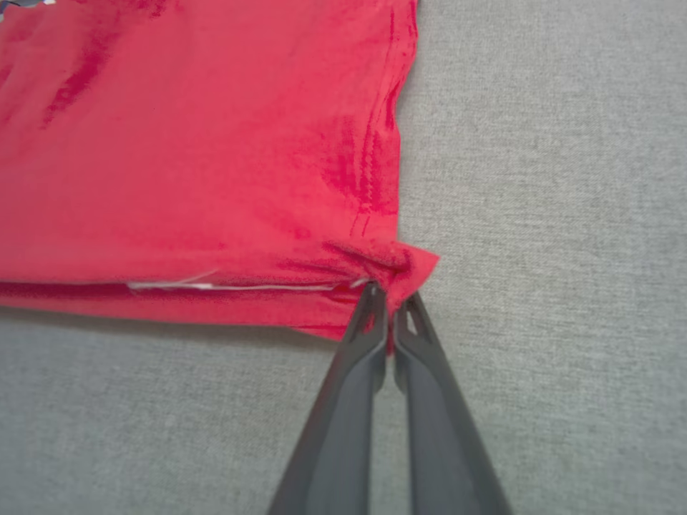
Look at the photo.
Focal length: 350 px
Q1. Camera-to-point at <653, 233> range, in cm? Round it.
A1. 12 centimetres

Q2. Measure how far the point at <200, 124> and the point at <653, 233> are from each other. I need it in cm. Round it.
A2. 22 centimetres

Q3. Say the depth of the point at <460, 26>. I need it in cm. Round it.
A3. 20 centimetres

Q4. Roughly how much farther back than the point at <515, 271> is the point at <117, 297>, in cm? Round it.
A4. 3 centimetres

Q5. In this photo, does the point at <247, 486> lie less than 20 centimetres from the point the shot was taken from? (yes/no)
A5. yes

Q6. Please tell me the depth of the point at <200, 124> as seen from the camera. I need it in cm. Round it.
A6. 19 centimetres

